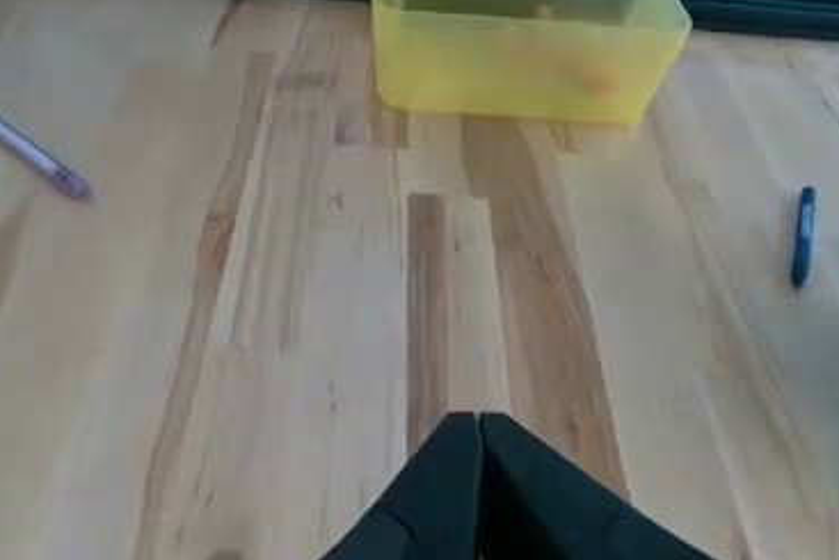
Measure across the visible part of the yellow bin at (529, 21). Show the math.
True size ≈ 17.8 cm
Edges: (373, 13), (685, 35)
Size in the image = √((685 - 373)² + (35 - 13)²) = 313 px
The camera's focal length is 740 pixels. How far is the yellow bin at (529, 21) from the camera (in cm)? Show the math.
Distance = focal length · true size / size in the image = 740 · 17.8 / 313 = 42.1 cm
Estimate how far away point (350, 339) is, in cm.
33.0
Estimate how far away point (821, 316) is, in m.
0.368
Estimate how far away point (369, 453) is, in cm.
29.3
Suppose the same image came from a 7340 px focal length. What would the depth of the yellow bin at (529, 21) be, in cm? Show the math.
Distance = focal length · true size / size in the image = 7340 · 17.8 / 313 = 417.4 cm
